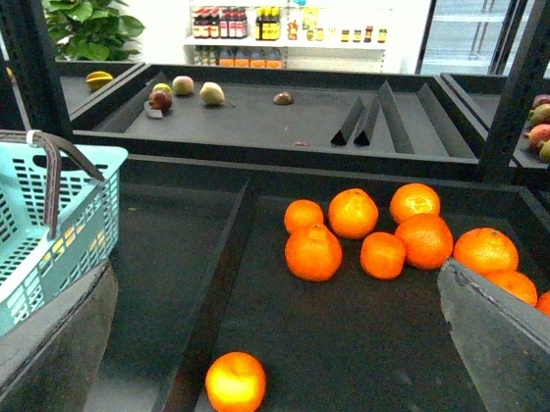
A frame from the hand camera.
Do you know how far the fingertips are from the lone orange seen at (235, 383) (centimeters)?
42.0
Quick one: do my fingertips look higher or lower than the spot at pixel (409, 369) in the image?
higher
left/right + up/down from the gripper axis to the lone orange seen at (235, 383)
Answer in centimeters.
left: 1.1, then down: 36.8
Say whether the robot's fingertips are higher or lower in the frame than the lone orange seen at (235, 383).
higher
